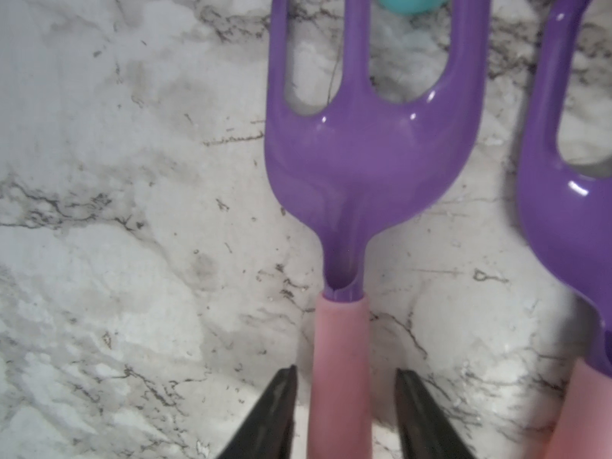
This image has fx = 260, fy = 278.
Q: What horizontal-and-vertical displacement aligns the gripper with the purple fork at (370, 166)? No need to be exact. Say it as you would aloud.
A: one centimetre right / seven centimetres up
Q: Can you tell how far the purple fork at (370, 166) is from the camera? No need to be exact. Say it as you would aloud.
A: nine centimetres
